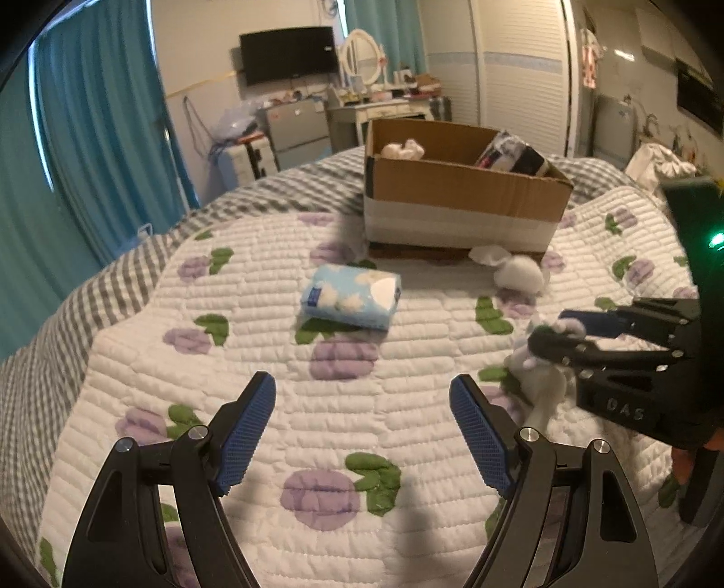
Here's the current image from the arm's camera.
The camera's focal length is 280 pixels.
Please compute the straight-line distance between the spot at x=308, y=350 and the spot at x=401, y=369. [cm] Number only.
7.2
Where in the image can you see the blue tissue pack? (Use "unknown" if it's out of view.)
x=350, y=296
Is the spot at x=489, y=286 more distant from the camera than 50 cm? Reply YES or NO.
NO
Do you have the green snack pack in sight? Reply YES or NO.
NO
